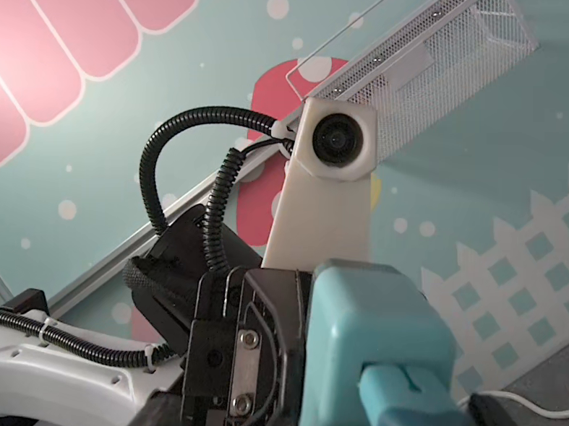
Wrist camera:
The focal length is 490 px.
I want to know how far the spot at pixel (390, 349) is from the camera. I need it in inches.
About 3.6 inches

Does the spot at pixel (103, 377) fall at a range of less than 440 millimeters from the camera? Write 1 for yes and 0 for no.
1

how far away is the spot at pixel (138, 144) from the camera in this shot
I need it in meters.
About 0.714 meters

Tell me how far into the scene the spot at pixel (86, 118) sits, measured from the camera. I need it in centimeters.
About 71.8 centimeters

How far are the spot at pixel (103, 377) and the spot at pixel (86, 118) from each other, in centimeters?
About 46.4 centimeters

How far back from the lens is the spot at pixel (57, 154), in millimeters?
About 735 millimeters

